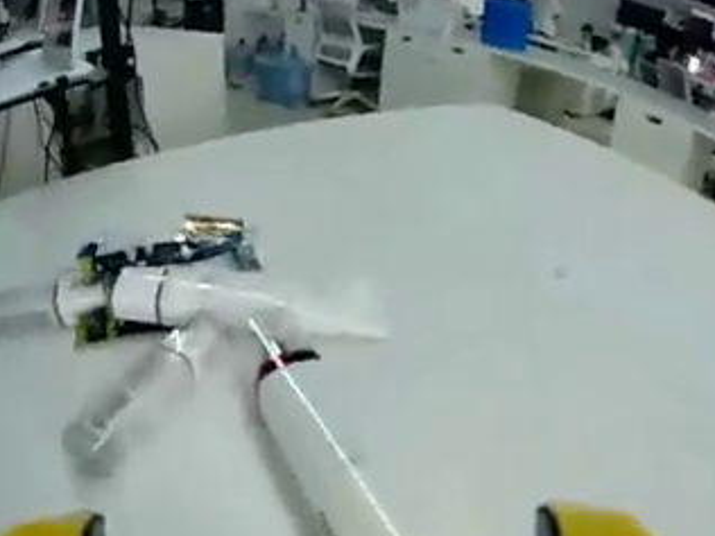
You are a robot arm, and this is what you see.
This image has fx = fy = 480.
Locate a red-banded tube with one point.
[329, 480]
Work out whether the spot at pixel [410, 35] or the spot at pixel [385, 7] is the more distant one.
The spot at pixel [385, 7]
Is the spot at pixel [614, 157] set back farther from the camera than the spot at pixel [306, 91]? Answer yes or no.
No
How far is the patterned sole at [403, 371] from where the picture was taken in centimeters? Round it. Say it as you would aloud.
Not in view
